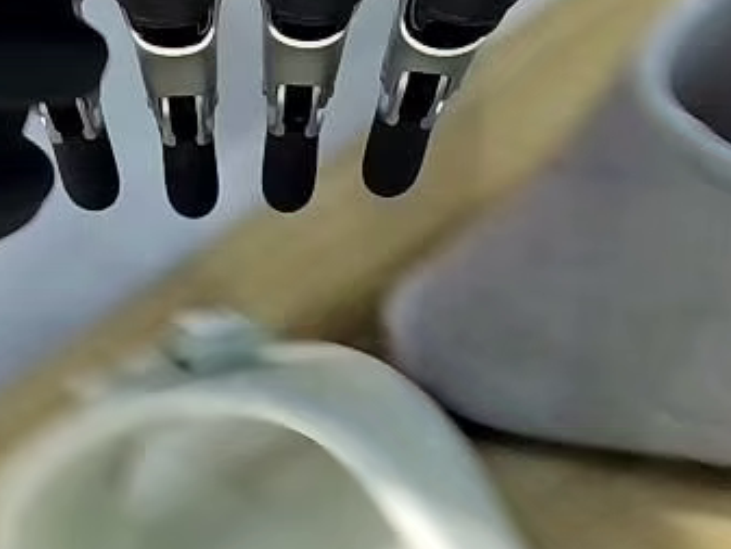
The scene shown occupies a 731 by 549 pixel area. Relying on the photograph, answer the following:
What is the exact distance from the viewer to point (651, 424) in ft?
0.554

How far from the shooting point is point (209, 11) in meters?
0.114

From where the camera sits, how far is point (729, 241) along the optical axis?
0.133m

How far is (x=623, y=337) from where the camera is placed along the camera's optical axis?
0.160 m

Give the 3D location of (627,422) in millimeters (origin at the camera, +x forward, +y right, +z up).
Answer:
(172, 61, -35)

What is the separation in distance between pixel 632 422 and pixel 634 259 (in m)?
0.045

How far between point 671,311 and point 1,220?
132 millimetres

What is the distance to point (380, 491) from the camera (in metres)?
0.153

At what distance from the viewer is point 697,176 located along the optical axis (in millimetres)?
129

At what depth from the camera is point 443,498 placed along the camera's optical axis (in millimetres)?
164

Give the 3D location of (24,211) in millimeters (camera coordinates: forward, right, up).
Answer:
(56, -29, 6)

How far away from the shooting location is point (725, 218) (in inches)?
5.12
